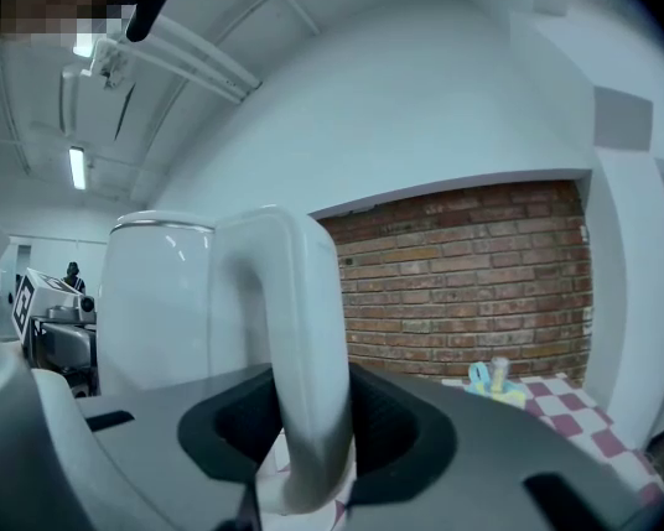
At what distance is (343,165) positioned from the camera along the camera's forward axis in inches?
29.70

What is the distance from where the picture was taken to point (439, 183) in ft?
1.95

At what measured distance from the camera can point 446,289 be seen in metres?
0.66

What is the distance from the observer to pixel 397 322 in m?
0.74

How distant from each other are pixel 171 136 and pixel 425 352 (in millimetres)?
3348

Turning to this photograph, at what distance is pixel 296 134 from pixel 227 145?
2.582 feet

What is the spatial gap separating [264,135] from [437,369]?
5.107 ft

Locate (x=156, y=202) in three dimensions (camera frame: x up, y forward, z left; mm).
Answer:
(1155, 2385, 2995)

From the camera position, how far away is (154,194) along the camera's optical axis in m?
2.60

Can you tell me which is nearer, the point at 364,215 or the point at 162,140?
the point at 364,215

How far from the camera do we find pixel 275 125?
98.7 centimetres

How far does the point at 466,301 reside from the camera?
621 millimetres

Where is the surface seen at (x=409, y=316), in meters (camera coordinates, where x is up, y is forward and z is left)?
(-0.201, 0.717, -0.315)

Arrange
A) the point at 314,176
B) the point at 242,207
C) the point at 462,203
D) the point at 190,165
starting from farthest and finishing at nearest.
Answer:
the point at 190,165, the point at 242,207, the point at 314,176, the point at 462,203

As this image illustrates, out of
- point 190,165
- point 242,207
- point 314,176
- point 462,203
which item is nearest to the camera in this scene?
point 462,203

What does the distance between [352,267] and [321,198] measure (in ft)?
1.11

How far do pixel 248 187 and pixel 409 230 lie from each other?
0.94 metres

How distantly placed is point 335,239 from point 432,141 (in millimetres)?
582

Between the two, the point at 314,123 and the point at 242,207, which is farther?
the point at 242,207

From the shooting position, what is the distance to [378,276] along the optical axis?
79.3 cm

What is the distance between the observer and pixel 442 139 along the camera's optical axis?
0.57 metres

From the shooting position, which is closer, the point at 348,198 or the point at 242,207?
the point at 348,198

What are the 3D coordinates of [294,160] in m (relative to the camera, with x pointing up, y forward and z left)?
(0.545, 0.887, 0.186)
